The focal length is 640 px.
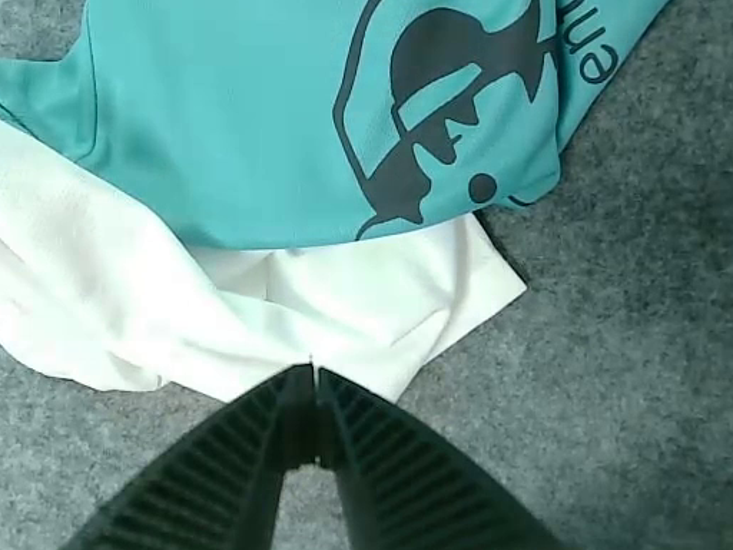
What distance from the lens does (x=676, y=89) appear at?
0.767 ft

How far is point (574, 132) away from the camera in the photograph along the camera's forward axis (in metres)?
0.239

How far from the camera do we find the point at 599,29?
8.62 inches

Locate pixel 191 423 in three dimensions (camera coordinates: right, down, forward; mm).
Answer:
(-72, 61, 263)

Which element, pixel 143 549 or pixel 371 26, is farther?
pixel 371 26

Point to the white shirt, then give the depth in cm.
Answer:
(112, 317), 20.5 cm

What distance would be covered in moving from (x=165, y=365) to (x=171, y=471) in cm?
12.1

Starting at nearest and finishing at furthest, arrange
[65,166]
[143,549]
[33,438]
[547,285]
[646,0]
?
[143,549] → [65,166] → [646,0] → [547,285] → [33,438]

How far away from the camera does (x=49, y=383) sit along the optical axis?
27.0cm

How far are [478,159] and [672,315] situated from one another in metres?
0.094

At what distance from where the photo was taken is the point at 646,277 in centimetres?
23.8

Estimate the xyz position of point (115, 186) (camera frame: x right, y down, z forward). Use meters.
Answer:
(-0.086, -0.030, 0.219)

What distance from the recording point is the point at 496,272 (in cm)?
23.8

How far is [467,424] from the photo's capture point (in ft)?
0.810

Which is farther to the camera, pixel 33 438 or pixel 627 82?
pixel 33 438

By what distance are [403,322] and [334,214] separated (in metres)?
0.043

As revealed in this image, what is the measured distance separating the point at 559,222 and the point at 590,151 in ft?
0.092

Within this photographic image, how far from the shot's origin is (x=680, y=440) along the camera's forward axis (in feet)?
0.783
